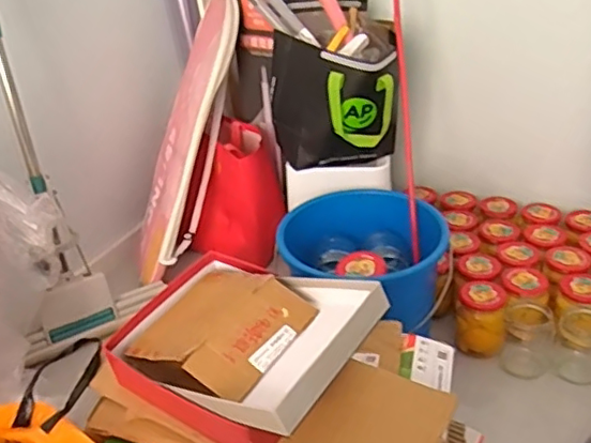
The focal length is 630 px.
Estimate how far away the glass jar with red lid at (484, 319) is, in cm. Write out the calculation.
Endpoints: (481, 281), (481, 357)
Real size ~ 14.2 cm
Size in pixels = 357 - 281 = 76 px
Distance from the camera = focal length * real size / size in pixels = 630 * 14.2 / 76 = 117.7 cm
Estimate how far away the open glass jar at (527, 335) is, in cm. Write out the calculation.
Endpoints: (534, 303), (522, 378)
Real size ~ 13.8 cm
Size in pixels = sqrt((534 - 522)**2 + (378 - 303)**2) = 76 px
Distance from the camera = focal length * real size / size in pixels = 630 * 13.8 / 76 = 114.4 cm
